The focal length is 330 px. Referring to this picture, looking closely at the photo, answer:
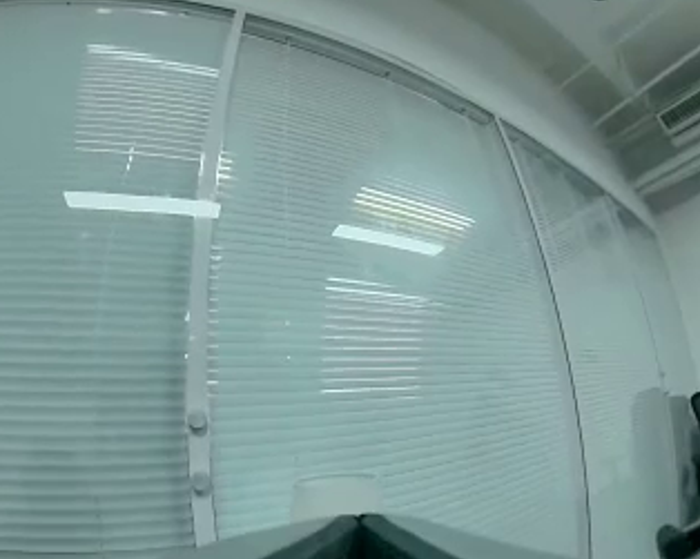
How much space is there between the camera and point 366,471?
0.553 meters

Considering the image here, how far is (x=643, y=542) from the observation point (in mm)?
868

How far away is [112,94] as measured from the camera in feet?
2.175

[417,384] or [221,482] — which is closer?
[221,482]

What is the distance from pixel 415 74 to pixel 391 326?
3.436ft

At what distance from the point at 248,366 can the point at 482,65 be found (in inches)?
77.95

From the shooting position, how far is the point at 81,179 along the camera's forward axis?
55.6 cm

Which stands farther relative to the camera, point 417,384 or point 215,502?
point 417,384

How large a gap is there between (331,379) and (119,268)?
0.428 m

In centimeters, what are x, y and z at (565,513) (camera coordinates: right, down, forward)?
(64.6, 66.0, 72.4)

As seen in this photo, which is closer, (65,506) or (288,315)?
(65,506)

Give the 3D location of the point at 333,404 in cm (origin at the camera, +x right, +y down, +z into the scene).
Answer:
(-3.2, 22.8, 58.6)

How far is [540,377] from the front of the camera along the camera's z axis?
88.7 centimetres

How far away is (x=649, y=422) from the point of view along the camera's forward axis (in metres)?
1.179

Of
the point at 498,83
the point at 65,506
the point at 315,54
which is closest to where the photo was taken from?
the point at 65,506

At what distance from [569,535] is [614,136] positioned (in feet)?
11.015

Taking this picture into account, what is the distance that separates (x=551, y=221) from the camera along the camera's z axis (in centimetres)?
130.1

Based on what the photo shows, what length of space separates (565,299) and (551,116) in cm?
146.9

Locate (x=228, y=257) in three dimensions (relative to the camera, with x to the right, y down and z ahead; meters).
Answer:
(-0.226, -0.046, 0.621)

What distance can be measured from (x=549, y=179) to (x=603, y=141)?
5.719ft

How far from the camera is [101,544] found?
328 millimetres

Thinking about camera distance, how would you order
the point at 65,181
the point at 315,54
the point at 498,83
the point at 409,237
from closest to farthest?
the point at 65,181, the point at 409,237, the point at 315,54, the point at 498,83

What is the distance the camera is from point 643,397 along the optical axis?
3.974 feet
